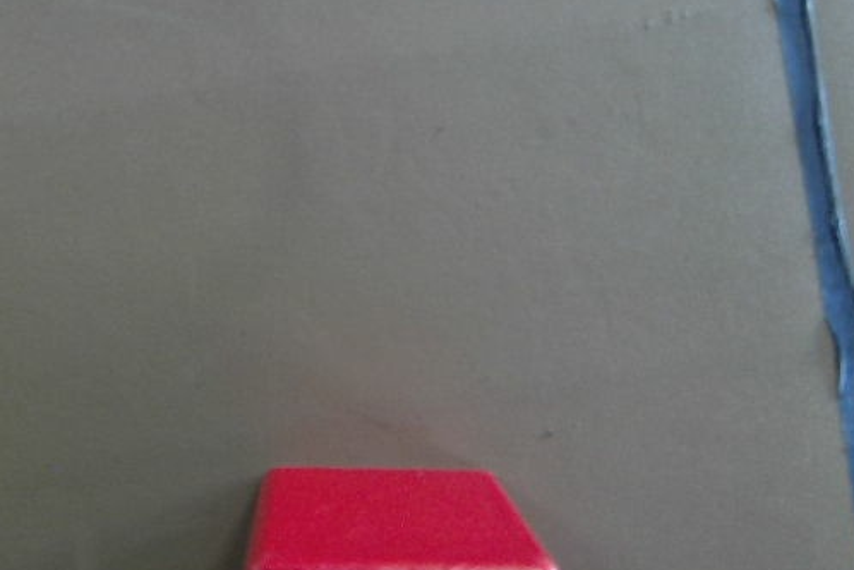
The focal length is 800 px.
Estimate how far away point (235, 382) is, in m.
0.171
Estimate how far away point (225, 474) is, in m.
0.171
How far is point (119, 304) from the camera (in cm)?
17.1
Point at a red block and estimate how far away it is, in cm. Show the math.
Position in the image: (352, 545)
Endpoints: (251, 545), (541, 545)
Size in pixels = 541 − 251 = 290 px
Real size ≈ 4.9 cm
Distance = focal length × real size / size in pixels = 800 × 4.9 / 290 = 13.5 cm
